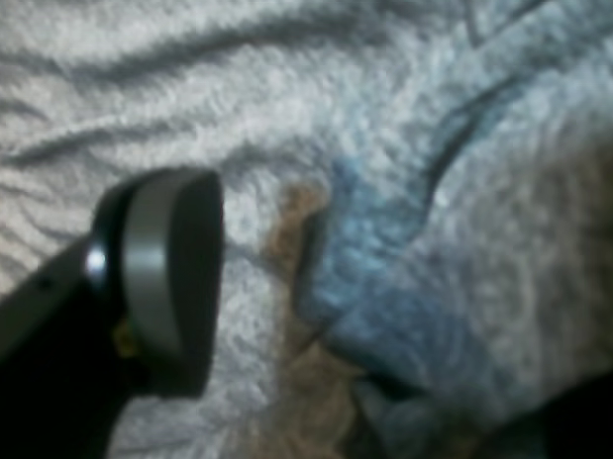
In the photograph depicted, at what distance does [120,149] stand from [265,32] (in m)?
0.096

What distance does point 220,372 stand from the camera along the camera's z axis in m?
0.176

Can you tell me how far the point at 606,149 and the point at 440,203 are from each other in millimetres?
28

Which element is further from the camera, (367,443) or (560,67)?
(367,443)

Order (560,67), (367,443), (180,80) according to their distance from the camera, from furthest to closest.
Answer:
(180,80)
(367,443)
(560,67)

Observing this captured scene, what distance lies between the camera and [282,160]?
14.8 centimetres

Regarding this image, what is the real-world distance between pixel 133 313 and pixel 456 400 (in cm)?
5.5

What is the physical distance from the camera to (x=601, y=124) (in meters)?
0.072

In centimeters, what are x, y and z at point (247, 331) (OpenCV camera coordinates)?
(-1.8, 3.1, 16.4)

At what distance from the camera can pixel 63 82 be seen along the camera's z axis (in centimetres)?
25.8

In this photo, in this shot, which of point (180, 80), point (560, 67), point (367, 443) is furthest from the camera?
point (180, 80)

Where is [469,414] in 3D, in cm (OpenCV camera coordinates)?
(2.7, 3.1, 8.9)

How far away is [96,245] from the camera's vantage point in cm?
8.4

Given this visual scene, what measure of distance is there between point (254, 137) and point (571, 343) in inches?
4.07

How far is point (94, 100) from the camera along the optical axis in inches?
9.37

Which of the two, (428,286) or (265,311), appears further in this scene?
(265,311)

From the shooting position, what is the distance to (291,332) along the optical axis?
14.9 centimetres

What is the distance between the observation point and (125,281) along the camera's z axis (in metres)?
0.082

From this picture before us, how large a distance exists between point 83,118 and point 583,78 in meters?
0.223

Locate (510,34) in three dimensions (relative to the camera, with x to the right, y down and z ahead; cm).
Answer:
(3.3, -3.1, 8.5)

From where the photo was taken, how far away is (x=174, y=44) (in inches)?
6.76

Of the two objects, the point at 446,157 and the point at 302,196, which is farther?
the point at 302,196

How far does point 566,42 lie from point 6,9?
11.05 inches
